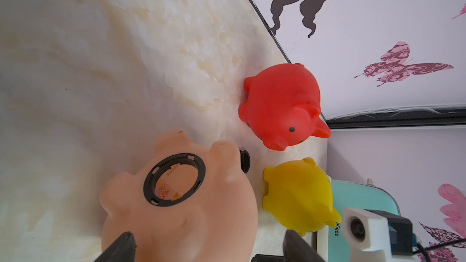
Prompt: The yellow piggy bank at column 298, row 199 stays where it is. Does the red piggy bank at column 279, row 111 need to move up or down in the image to get there?
A: up
B: down
Response: B: down

Prompt: In the frame, are the jaws right or left of the red piggy bank at column 279, row 111?
A: left
B: right
Response: A: left

